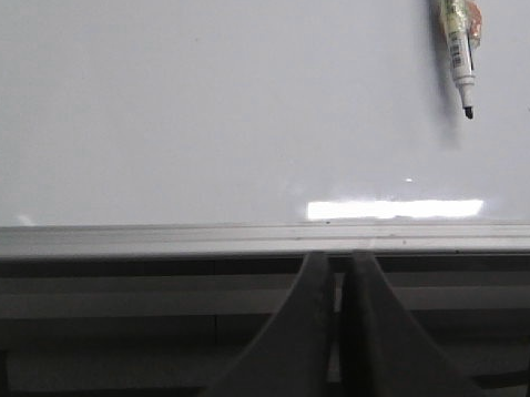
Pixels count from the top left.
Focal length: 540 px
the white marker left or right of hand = right
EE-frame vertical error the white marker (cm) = 2.4 up
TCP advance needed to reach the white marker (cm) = 26.0
